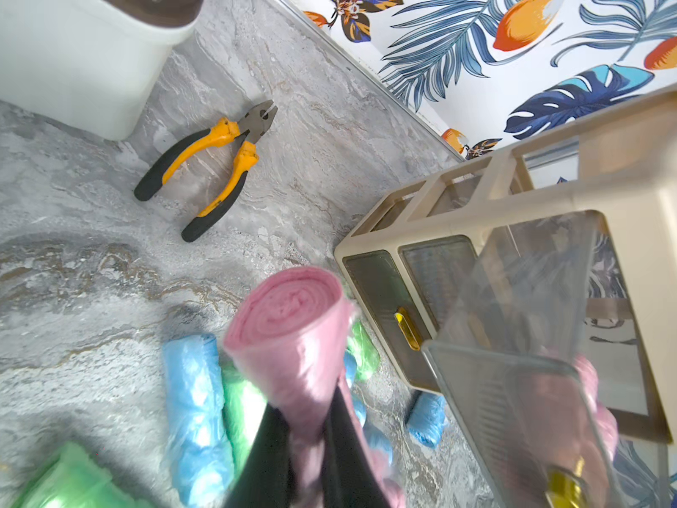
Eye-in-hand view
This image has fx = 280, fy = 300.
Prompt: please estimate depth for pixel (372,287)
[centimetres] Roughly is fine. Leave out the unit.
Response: 32

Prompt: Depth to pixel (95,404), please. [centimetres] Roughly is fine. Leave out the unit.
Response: 17

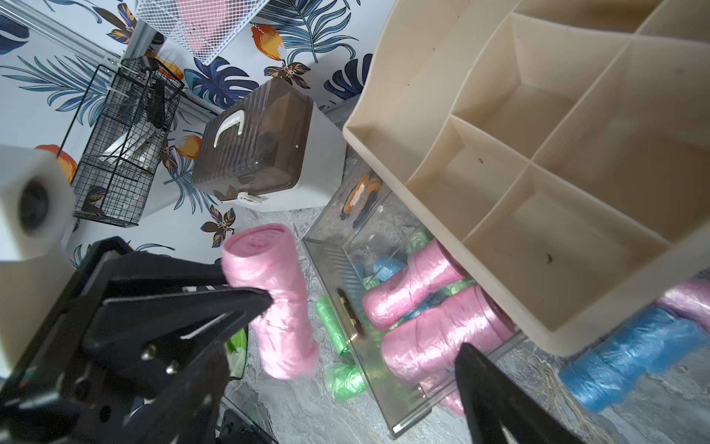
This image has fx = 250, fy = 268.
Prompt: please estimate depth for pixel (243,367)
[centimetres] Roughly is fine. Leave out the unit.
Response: 62

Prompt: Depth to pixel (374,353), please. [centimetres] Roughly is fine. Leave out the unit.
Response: 21

